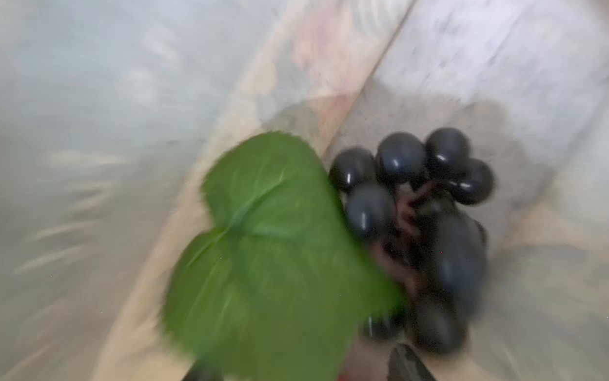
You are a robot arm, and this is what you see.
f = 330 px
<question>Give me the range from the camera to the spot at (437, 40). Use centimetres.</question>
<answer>16.4 cm</answer>
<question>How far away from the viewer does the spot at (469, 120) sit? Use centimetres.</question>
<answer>16.2 cm</answer>
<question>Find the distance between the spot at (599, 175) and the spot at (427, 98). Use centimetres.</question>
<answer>8.3 cm</answer>
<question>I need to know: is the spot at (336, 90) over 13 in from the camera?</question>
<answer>no</answer>
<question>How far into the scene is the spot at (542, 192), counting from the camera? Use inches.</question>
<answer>6.1 in</answer>
